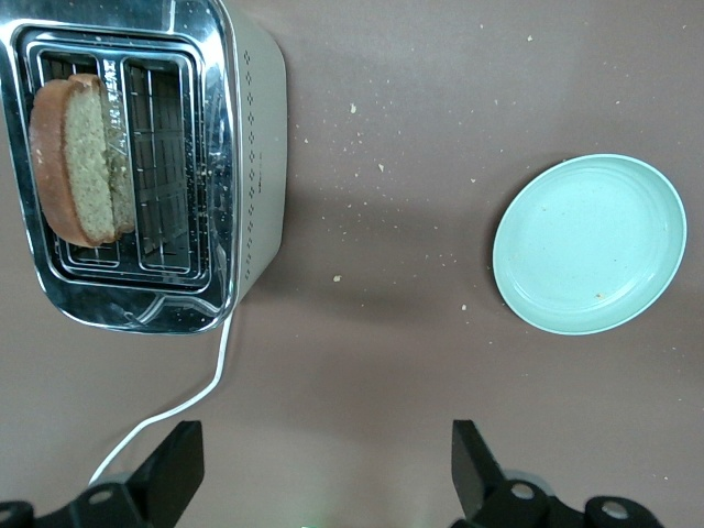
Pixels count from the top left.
sideways alignment to the bread slice at column 74, row 178: left 15.2 centimetres
measured fingertip distance to the blue plate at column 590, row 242: 40.9 centimetres
vertical aim offset for the bread slice at column 74, row 178, gripper frame: up 10.7 centimetres
jaw tips to the bread slice at column 74, row 178 forward along the gripper's axis: 8.9 centimetres
